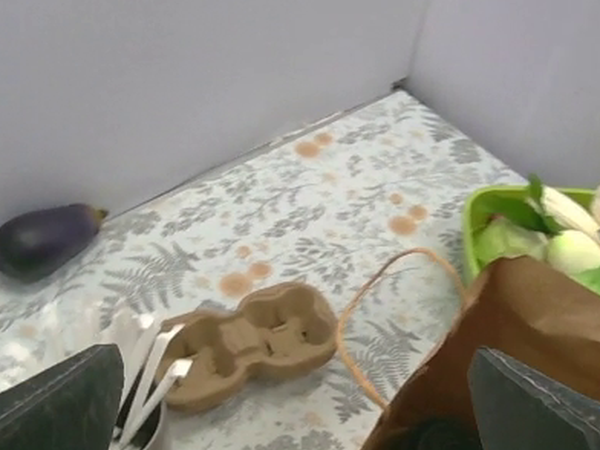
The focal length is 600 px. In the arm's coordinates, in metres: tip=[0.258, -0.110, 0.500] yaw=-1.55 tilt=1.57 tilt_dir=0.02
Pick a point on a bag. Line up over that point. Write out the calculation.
Bag: at (530, 313)
Where the gripper would land: below the picture
Gap right in the picture ≈ 0.195 m
Gap up in the picture ≈ 0.191 m
Picture right, in the arm's axes = (cos(yaw), sin(yaw)) = (cos(-1.55), sin(-1.55)) = (0.021, -1.000)
Picture up, in the arm's axes = (-sin(yaw), cos(yaw)) = (1.000, 0.021)
Move = gap right × picture right + gap up × picture up = 0.195 × (0.021, -1.000) + 0.191 × (1.000, 0.021) = (0.195, -0.191) m
Goal = tip + move = (0.258, -0.110) + (0.195, -0.191) = (0.453, -0.301) m
Distance to move = √(0.195² + (-0.191)²) = 0.273 m
Lined up to begin with (within 0.02 m)? 0.273 ≥ 0.02, so no
